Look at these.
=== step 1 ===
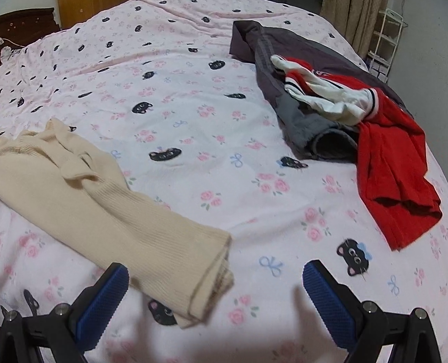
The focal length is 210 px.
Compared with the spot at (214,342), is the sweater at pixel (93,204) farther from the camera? yes
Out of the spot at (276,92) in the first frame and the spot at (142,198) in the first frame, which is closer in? Depth-wise, of the spot at (276,92) in the first frame and the spot at (142,198) in the first frame, the nearer is the spot at (142,198) in the first frame.
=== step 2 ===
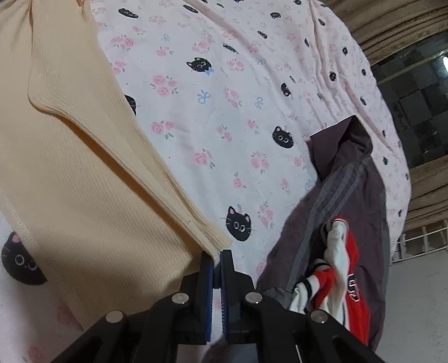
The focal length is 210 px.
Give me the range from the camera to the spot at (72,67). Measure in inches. The estimated depth of the spot at (72,67) from the camera is 4.5 inches.
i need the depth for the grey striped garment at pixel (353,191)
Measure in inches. The picture puts the grey striped garment at pixel (353,191) at a depth of 10.1 inches.
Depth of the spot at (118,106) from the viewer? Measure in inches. The estimated depth of the spot at (118,106) from the camera is 5.5 inches.
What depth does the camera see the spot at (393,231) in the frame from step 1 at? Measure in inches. The range from the camera to the spot at (393,231) in the frame from step 1 is 5.9 inches.
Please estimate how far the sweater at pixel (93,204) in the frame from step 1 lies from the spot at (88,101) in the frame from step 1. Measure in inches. The straight-line distance between the sweater at pixel (93,204) in the frame from step 1 and the spot at (88,101) in the frame from step 1 is 10.3 inches.
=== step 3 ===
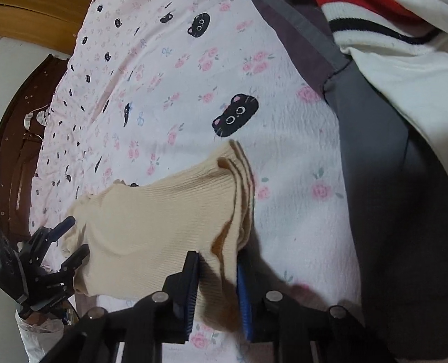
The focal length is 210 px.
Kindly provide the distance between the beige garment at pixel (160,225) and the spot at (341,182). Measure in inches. The segment joining the beige garment at pixel (160,225) and the spot at (341,182) has a length of 5.0 inches.
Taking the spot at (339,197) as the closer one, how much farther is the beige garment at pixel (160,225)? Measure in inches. The beige garment at pixel (160,225) sits deeper in the scene than the spot at (339,197), by 2.6 inches.
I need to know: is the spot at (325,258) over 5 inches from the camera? no
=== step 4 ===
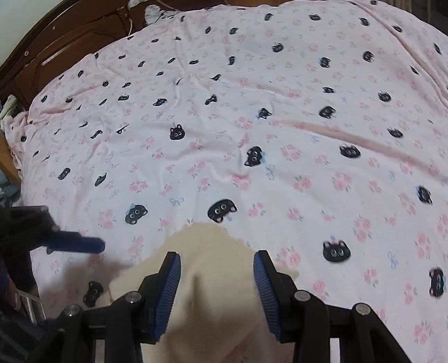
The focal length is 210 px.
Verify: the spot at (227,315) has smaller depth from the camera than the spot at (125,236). yes
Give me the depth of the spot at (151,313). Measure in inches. The camera depth at the spot at (151,313) is 2.5 inches.
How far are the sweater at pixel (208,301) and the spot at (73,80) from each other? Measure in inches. As the crow flies, the sweater at pixel (208,301) to the spot at (73,80) is 35.4 inches.
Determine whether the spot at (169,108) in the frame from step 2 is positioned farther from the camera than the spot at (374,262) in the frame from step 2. no
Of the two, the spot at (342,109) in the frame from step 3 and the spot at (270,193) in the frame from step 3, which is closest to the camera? In the comparison between the spot at (342,109) in the frame from step 3 and the spot at (270,193) in the frame from step 3, the closer to the camera is the spot at (342,109) in the frame from step 3.
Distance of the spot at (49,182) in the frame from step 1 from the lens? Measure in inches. From where the picture was taken, the spot at (49,182) in the frame from step 1 is about 6.2 inches away.
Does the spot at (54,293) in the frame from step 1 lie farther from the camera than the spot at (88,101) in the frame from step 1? no
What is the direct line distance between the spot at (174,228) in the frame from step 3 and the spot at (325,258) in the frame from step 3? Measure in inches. The spot at (174,228) in the frame from step 3 and the spot at (325,258) in the frame from step 3 sit about 3.9 inches from each other.
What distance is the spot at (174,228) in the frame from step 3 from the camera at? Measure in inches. Along the camera's viewing axis, the spot at (174,228) in the frame from step 3 is 5.6 inches out.
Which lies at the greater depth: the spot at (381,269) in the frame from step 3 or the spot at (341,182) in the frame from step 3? When the spot at (381,269) in the frame from step 3 and the spot at (341,182) in the frame from step 3 are compared by camera distance, the farther is the spot at (341,182) in the frame from step 3.
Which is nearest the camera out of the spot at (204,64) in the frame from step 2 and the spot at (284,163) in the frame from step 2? The nearer to the camera, of the spot at (204,64) in the frame from step 2 and the spot at (284,163) in the frame from step 2, is the spot at (204,64) in the frame from step 2.
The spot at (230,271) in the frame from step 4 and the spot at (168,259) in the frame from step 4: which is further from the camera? Between the spot at (230,271) in the frame from step 4 and the spot at (168,259) in the frame from step 4, the more distant from the lens is the spot at (230,271) in the frame from step 4.
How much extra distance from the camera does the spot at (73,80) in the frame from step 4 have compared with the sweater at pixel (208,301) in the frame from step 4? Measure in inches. The spot at (73,80) in the frame from step 4 is farther from the camera than the sweater at pixel (208,301) in the frame from step 4 by 18.5 inches.
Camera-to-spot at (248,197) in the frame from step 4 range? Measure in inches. The spot at (248,197) in the frame from step 4 is at a depth of 9.9 inches.
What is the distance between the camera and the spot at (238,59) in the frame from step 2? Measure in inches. The spot at (238,59) in the frame from step 2 sits 11.1 inches from the camera.
